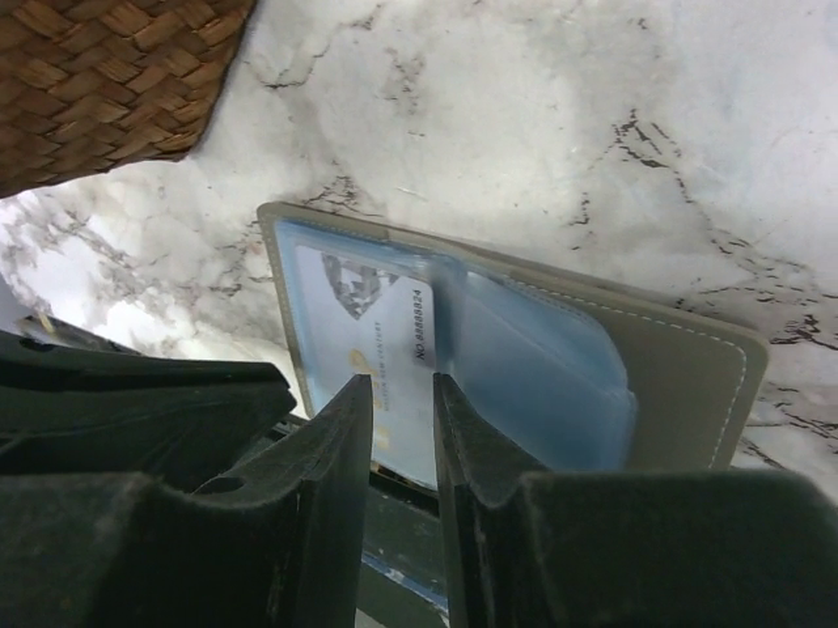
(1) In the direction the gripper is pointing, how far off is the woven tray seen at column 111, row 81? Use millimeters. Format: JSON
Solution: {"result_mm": 57}
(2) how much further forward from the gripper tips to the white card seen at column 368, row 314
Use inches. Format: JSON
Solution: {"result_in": 1.0}
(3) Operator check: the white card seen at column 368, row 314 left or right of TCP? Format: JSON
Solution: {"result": "left"}
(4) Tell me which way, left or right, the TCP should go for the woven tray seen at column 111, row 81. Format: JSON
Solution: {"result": "left"}
